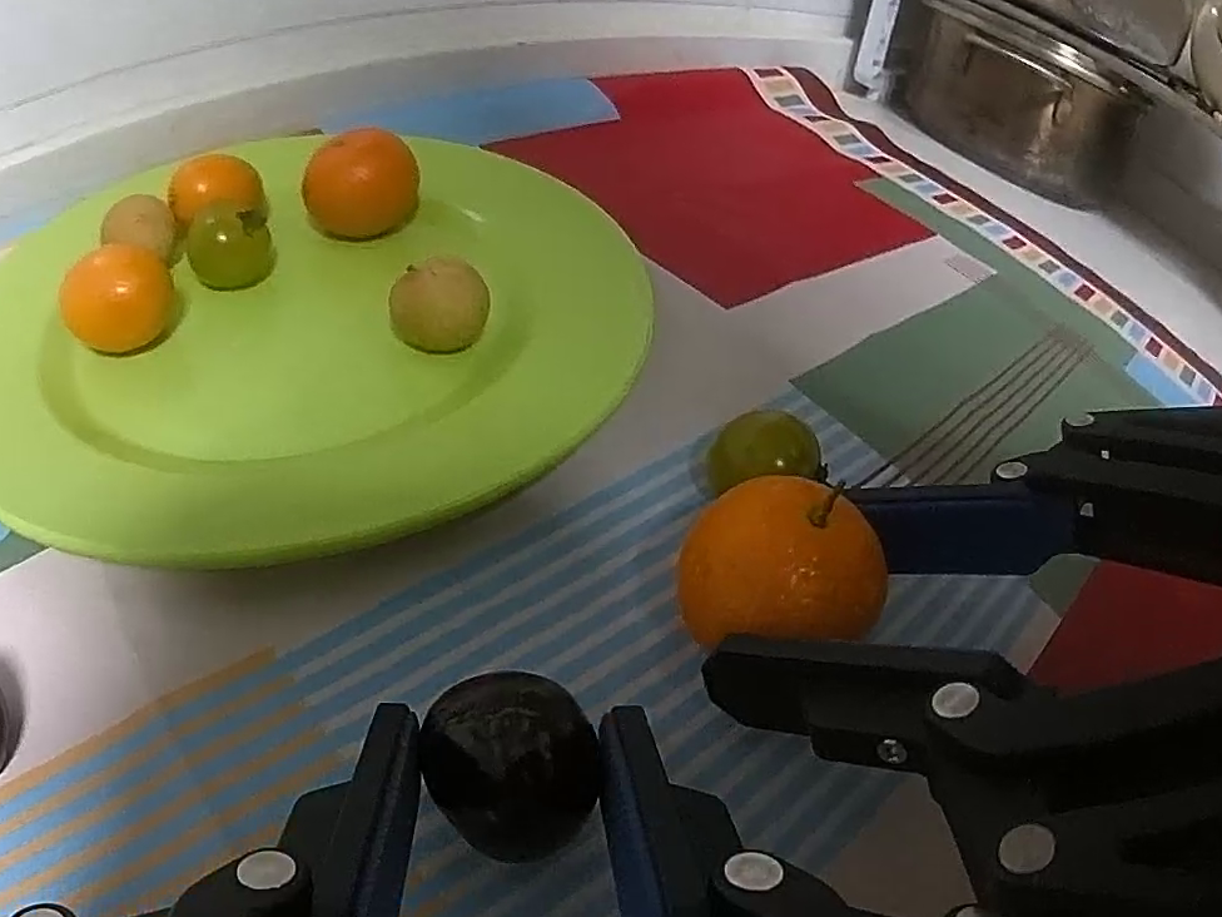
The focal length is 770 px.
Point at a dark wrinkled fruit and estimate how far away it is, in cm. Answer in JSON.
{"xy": [512, 779], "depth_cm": 10.5}
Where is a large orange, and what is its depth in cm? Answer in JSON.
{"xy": [781, 560], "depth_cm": 12.5}
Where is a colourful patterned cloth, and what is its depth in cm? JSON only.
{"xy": [769, 197], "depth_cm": 31.5}
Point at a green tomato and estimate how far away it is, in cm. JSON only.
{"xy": [763, 447], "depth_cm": 16.9}
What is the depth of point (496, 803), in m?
0.105
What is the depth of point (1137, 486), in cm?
10.6
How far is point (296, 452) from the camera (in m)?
0.181
